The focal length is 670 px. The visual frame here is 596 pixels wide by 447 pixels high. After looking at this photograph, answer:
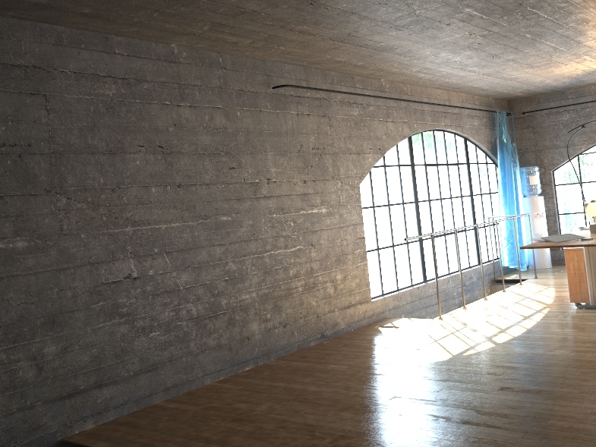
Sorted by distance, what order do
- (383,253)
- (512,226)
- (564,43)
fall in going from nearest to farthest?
(564,43) < (512,226) < (383,253)

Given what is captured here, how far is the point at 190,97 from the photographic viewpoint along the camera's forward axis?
5.01 metres

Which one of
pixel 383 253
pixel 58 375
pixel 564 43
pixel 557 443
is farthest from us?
pixel 383 253

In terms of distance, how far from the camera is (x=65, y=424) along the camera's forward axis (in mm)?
4083

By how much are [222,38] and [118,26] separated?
0.83 m

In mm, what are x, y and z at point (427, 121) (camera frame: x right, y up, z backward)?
(1552, 1224, -8002)

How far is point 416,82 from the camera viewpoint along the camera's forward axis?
7636 mm

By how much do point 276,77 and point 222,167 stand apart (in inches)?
43.5

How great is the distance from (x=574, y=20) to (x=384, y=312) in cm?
331

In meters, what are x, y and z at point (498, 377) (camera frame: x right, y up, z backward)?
(1.30, -0.99, -4.44)

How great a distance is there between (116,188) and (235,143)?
1.24 meters

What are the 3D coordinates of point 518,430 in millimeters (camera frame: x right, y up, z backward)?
(1104, -1035, -3463)

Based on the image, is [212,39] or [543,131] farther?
[543,131]

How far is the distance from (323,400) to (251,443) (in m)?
0.77

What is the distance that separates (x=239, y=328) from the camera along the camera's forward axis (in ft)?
17.3

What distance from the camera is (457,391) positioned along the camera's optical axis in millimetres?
4212

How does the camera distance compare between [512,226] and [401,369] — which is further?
[512,226]

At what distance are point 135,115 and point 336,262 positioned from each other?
2559 millimetres

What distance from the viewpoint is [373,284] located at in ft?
70.0

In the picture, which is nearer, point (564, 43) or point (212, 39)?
point (212, 39)

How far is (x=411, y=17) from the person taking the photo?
4780 millimetres

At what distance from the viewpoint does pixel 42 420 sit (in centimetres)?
397

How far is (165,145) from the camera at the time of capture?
4.79 m
